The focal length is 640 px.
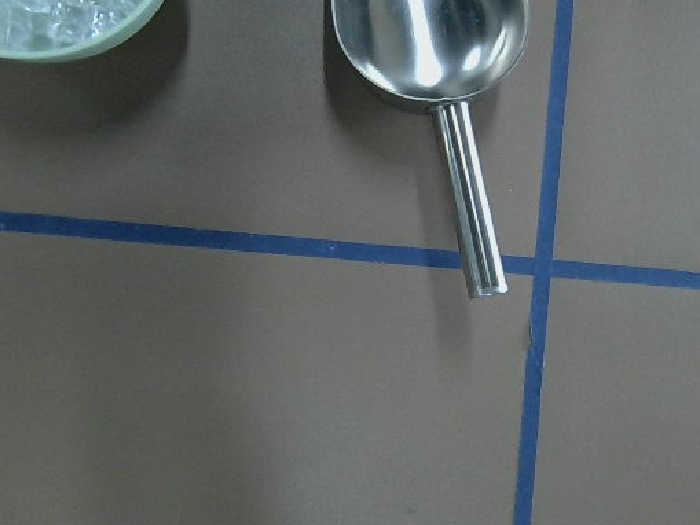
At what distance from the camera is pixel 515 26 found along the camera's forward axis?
0.311 m

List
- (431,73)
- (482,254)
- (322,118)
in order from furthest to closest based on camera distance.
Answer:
(322,118), (431,73), (482,254)

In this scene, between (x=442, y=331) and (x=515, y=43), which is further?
(x=442, y=331)

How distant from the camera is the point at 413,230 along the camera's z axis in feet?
1.138

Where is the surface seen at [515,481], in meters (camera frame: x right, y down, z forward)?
(0.091, 0.121, 0.353)

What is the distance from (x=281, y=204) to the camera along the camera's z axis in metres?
0.342

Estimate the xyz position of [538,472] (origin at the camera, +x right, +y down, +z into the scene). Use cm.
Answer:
(10.5, 11.6, 35.4)

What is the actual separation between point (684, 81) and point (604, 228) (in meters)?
0.098

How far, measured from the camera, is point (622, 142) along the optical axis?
353 mm

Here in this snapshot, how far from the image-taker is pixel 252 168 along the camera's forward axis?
340mm

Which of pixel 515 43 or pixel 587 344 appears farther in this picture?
pixel 587 344

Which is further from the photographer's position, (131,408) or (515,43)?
(131,408)

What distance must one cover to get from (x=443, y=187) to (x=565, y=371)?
124mm

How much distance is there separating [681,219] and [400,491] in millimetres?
220

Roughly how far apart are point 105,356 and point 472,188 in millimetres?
206

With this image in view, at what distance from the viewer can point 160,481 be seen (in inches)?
13.42

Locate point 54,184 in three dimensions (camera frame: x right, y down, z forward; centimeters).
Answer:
(-15.3, -4.0, 33.4)

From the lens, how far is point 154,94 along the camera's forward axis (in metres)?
0.336

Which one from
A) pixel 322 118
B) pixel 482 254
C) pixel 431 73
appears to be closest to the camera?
pixel 482 254

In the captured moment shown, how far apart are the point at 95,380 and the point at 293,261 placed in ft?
0.388

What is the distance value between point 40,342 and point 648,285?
330 mm

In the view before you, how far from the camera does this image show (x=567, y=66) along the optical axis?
35.1 cm

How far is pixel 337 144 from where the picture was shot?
343 mm
